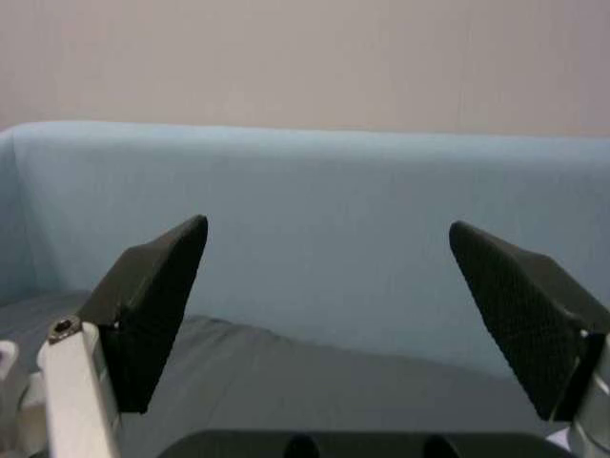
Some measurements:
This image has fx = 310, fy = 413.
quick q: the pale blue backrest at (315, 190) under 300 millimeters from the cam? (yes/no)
No
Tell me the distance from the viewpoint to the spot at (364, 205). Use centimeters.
64.4 centimeters
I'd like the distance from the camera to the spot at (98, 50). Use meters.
0.840 meters
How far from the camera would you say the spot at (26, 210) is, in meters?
0.838 meters
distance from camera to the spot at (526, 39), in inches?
24.2 inches
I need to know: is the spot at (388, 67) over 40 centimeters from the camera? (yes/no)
Yes
